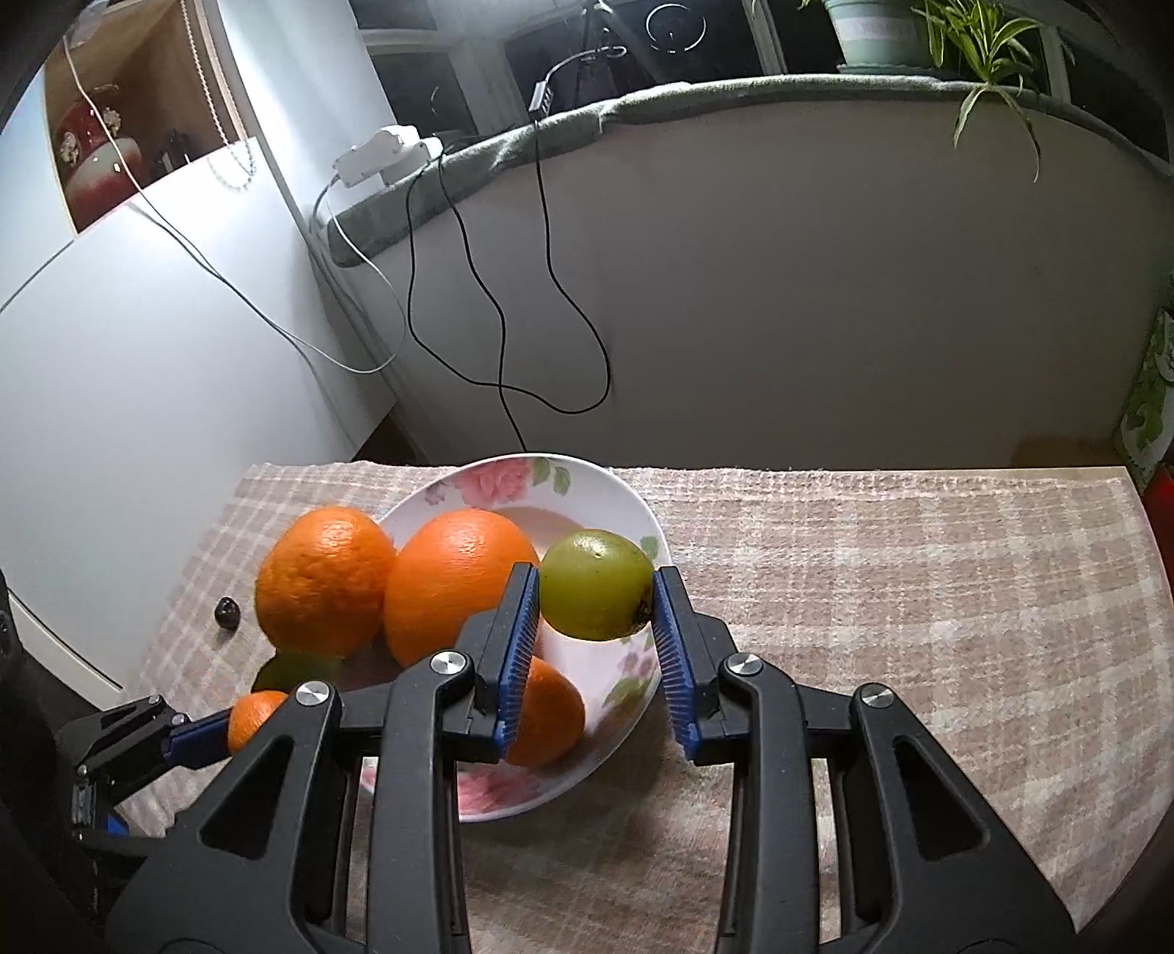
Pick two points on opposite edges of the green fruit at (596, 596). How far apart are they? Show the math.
Real size ≈ 3.1 cm
Edge pixels: (596, 529), (596, 641)
Apparent size = 641 - 529 = 112 px
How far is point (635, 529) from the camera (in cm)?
18.4
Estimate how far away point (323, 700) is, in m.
0.062
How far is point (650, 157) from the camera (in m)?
0.351
